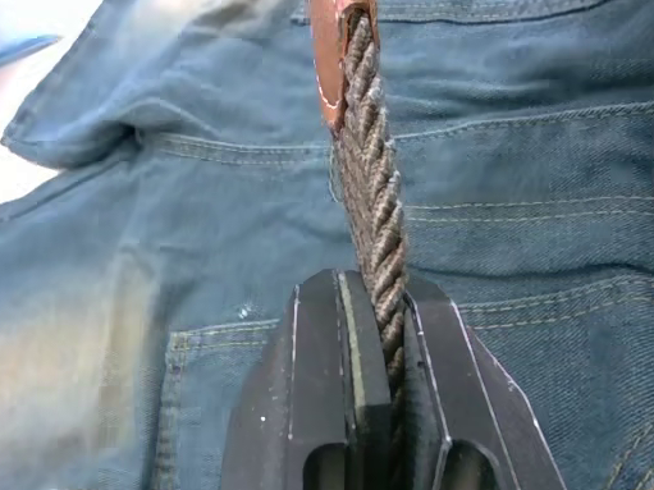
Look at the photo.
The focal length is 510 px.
Q1. i need the depth for the spot at pixel (81,404)
(in inches) Don't use digits.
A1. Ten inches

Q2. How much farther from the viewer is the spot at pixel (567,161) than the spot at pixel (483,366)? (in inches) Don't use digits.
A2. Five inches

Q3. What's the difference between how far the spot at pixel (590,104) is and how far the spot at pixel (644,454) is from the camera? (in inches) Don't use digits.
A3. Two inches

Q4. Less than 20 inches between the lens and the spot at pixel (117,39)? Yes or no?
A4. Yes

